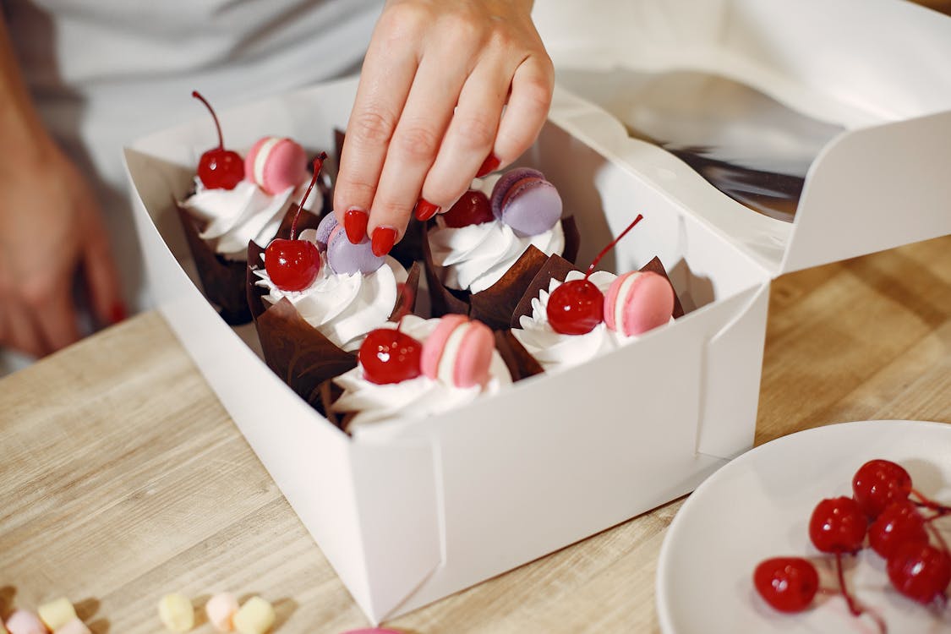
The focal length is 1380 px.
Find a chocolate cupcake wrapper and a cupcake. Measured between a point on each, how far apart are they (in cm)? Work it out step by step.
Chocolate cupcake wrapper: pixel (303, 337), depth ≈ 52.4 cm
Cupcake: pixel (320, 302), depth ≈ 55.1 cm
Gap in the image plane ≈ 1.5 cm
Depth gap = 55.1 - 52.4 = 2.7 cm
Distance = √(gap in the image plane² + depth gap²) = √(1.5² + 2.7²) = 3.1 cm
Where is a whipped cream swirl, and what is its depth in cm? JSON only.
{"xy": [411, 389], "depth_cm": 48.9}
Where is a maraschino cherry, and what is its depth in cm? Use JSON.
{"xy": [295, 252], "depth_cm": 54.5}
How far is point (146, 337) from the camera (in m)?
0.623
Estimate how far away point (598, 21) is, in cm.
70.5
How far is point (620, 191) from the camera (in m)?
0.578
